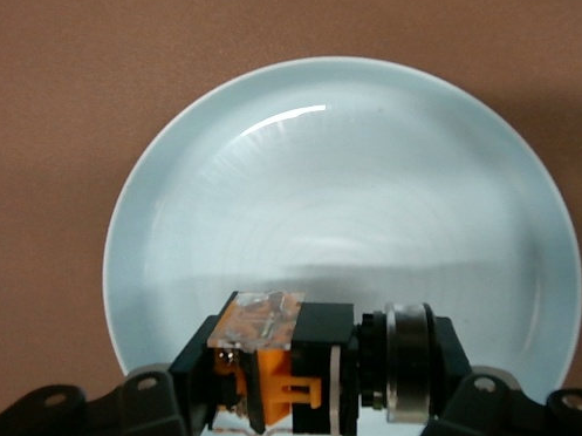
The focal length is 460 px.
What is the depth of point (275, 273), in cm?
19.1
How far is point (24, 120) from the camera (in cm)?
19.1
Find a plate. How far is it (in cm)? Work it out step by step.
Pixel: (335, 179)
Opposite edges: (116, 205), (574, 238)
Size in pixels = sqrt((574 - 116)**2 + (238 - 205)**2) = 459 px
Actual size ~ 17.4 cm
Depth = focal length * actual size / size in pixels = 460 * 17.4 / 459 = 17.4 cm
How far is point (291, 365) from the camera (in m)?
0.122
